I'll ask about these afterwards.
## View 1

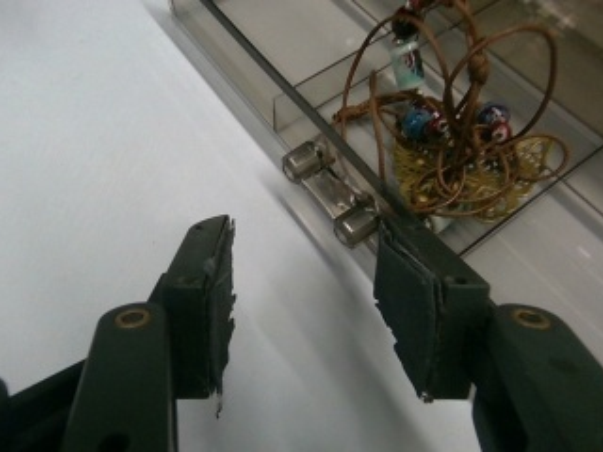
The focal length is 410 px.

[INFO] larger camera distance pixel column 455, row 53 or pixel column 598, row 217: pixel column 455, row 53
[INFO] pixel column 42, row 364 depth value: 4 inches
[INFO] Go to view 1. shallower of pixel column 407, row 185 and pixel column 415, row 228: pixel column 415, row 228
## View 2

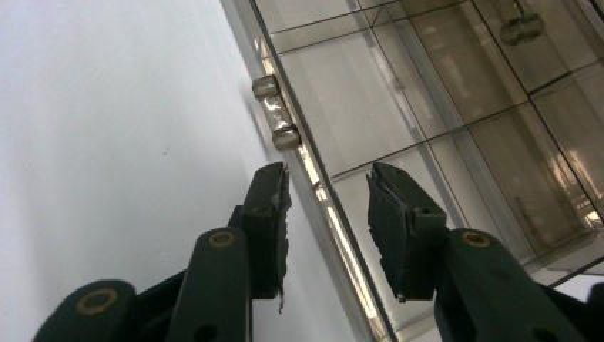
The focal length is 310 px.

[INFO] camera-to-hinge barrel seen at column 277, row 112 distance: 6 inches
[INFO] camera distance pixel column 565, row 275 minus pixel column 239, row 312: 4 inches
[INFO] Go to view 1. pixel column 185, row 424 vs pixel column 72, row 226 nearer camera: pixel column 185, row 424
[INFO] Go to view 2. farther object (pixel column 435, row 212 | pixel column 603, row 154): pixel column 603, row 154
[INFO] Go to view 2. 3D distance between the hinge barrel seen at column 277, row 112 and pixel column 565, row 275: 7 inches
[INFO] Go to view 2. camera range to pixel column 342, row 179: 6 inches
